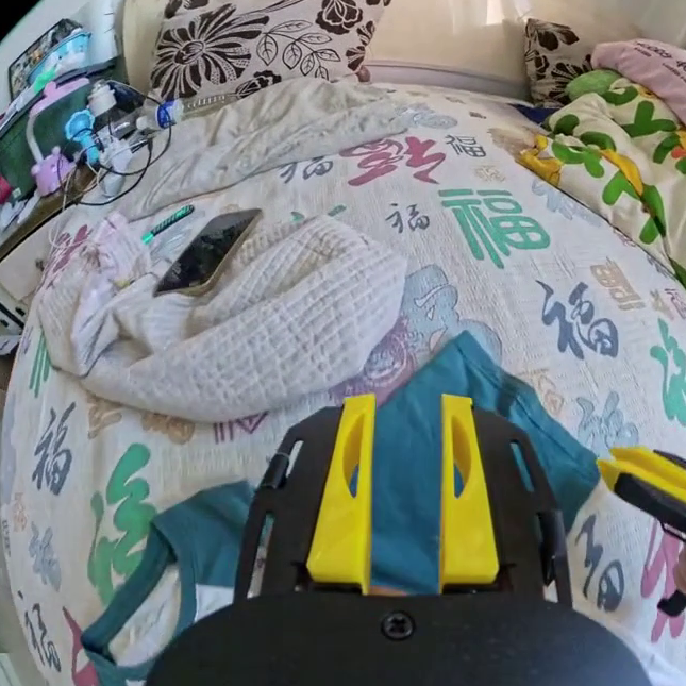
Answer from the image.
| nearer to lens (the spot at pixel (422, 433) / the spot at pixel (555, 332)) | the spot at pixel (422, 433) |
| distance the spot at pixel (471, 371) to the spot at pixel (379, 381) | 0.08 meters |
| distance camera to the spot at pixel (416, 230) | 0.33 meters |
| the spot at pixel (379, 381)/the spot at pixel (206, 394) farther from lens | the spot at pixel (379, 381) |
